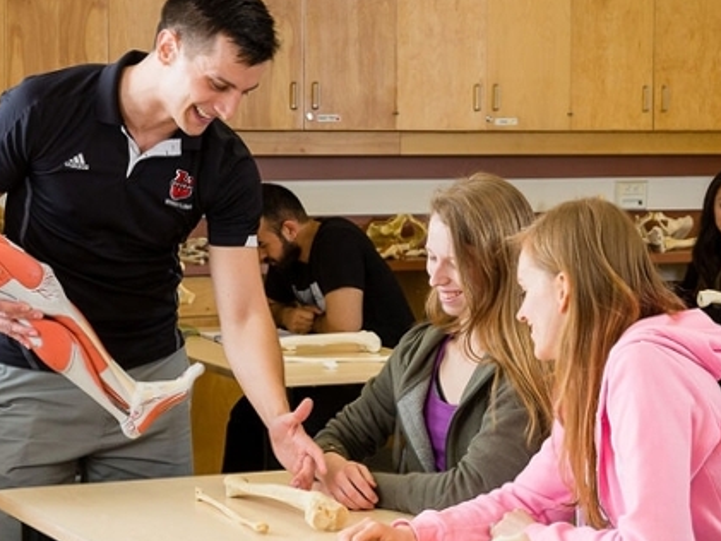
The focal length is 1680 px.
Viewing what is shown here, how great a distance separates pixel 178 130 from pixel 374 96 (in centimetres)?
386

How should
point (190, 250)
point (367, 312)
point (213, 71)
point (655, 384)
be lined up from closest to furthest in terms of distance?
point (655, 384) < point (213, 71) < point (367, 312) < point (190, 250)

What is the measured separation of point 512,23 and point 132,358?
4.32 m

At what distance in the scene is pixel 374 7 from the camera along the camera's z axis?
6704 millimetres

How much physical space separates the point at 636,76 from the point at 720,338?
5.13m

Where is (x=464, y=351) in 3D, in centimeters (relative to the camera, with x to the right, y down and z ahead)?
(18, 14, 291)

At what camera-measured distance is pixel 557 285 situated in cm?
231

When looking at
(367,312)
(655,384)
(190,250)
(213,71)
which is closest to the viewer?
(655,384)

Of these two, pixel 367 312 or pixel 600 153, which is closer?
pixel 367 312

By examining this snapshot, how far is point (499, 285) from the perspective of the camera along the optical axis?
2.87 metres

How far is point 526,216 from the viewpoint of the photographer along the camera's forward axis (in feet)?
9.61

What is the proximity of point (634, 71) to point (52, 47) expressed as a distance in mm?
2548

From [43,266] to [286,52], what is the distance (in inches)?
161

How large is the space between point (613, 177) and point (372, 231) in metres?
1.41

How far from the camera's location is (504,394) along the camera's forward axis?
9.06 feet

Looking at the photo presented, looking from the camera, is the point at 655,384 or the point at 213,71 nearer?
the point at 655,384

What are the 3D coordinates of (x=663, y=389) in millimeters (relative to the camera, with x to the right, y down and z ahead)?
(385, 151, 2135)

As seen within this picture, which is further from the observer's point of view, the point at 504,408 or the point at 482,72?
the point at 482,72

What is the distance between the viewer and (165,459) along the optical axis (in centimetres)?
304

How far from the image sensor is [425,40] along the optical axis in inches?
269

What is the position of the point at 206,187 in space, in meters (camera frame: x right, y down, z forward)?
(-0.27, -0.15, 2.97)

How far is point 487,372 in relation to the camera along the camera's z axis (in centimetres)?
279

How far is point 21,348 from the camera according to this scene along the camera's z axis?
292 cm
